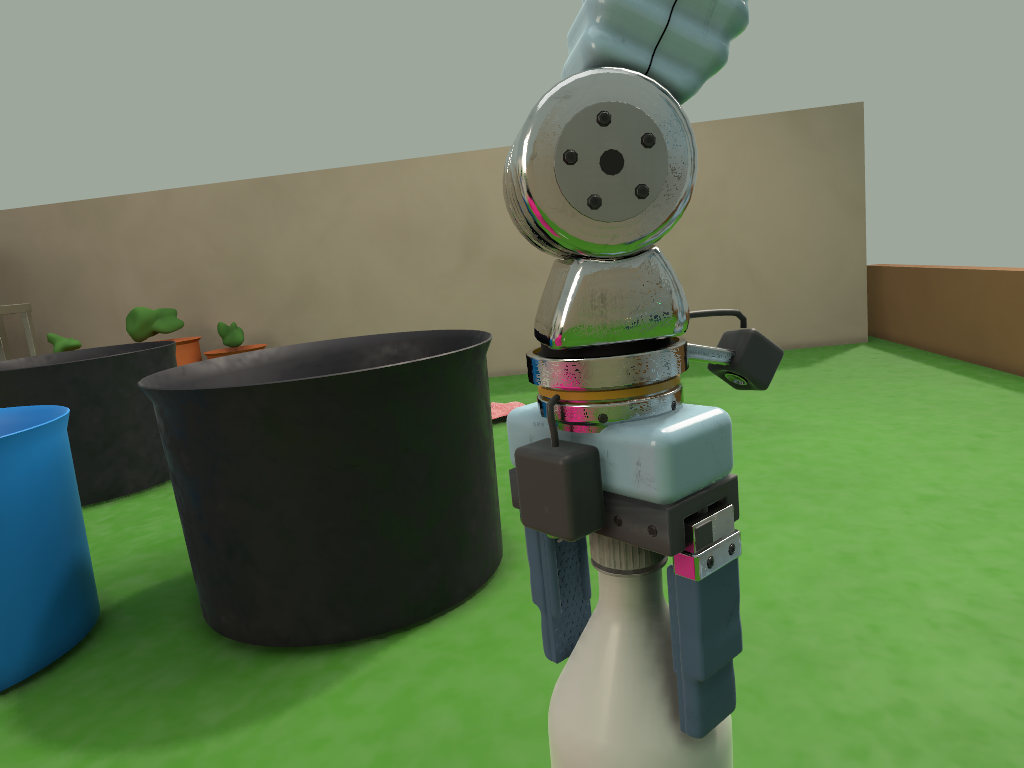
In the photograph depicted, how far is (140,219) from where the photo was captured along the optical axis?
317.4 centimetres

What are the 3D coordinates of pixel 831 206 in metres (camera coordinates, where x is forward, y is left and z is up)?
(2.921, -1.352, 0.751)

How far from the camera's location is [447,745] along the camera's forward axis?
0.76 metres

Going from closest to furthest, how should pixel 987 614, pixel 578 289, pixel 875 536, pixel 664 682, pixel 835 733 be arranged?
pixel 578 289, pixel 664 682, pixel 835 733, pixel 987 614, pixel 875 536

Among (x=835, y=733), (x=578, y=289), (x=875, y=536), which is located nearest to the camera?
(x=578, y=289)

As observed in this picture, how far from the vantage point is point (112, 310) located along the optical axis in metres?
3.27

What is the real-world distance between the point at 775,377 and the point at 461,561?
178.3cm

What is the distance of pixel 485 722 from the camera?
0.79m

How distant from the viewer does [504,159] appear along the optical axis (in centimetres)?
299.4

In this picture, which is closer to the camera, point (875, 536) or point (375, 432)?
point (375, 432)

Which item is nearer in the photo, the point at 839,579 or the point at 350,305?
the point at 839,579

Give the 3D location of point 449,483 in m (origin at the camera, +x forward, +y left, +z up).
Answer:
(1.030, 0.093, -0.148)

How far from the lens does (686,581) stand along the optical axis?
273 millimetres

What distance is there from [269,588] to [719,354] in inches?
32.77

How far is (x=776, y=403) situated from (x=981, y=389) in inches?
22.40

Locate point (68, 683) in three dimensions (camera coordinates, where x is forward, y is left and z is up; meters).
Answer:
(0.964, 0.619, -0.418)

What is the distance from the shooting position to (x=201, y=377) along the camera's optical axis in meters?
1.26

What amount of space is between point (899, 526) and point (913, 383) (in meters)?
1.19

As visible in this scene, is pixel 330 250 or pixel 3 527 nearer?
pixel 3 527

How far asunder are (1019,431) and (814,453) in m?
0.48

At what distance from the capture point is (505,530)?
134.2cm

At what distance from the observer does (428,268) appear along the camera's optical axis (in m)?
3.11

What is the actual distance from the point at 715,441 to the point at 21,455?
1.05m
